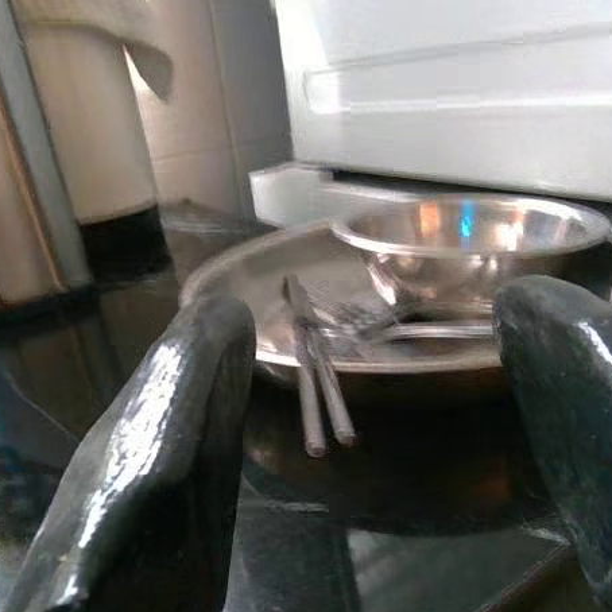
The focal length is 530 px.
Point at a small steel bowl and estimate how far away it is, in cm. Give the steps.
Pixel: (440, 252)
Opposite edges: (367, 263), (605, 238)
Apparent size = sqrt((605 - 367)^2 + (263 - 238)^2) = 239 px
Real size ≈ 10.0 cm
Distance = focal length * real size / apparent size = 530 * 10.0 / 239 = 22.2 cm
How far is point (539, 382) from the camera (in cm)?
8.1
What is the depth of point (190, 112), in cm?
58.9
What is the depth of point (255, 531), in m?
0.15
